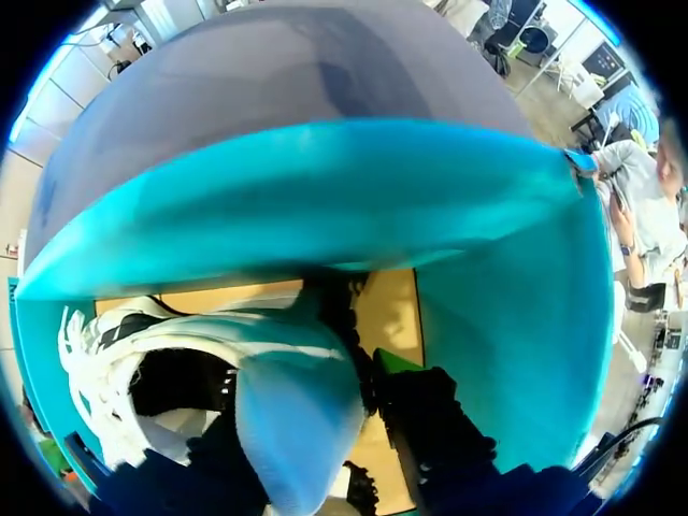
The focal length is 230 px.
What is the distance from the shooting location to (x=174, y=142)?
173mm

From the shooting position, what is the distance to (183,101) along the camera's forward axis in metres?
0.180

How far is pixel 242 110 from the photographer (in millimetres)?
177

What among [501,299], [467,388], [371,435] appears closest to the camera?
[501,299]

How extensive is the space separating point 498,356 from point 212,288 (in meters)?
0.174

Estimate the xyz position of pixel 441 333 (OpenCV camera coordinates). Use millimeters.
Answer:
(59, 42, 122)

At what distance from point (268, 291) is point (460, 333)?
4.92 inches

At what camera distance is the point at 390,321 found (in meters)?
0.155

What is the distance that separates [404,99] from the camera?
18.2cm

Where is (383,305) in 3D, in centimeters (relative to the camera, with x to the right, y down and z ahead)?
(2.9, 3.0, 15.6)

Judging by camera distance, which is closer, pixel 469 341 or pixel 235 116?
pixel 469 341

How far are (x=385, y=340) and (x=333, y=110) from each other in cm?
20.3

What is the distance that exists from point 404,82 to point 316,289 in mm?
237

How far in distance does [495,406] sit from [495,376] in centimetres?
1.5

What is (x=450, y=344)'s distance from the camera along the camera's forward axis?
0.110 metres

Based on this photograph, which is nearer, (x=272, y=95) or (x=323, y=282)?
(x=323, y=282)

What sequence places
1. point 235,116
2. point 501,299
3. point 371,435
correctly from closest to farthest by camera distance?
point 501,299
point 371,435
point 235,116

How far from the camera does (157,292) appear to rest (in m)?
0.137

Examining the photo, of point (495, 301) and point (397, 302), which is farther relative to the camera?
point (397, 302)

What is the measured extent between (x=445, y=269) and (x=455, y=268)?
11 millimetres

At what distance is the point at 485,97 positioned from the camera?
18.9 centimetres

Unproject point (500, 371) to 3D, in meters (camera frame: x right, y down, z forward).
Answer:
(0.061, 0.042, 0.065)

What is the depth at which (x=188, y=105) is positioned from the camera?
0.179 meters
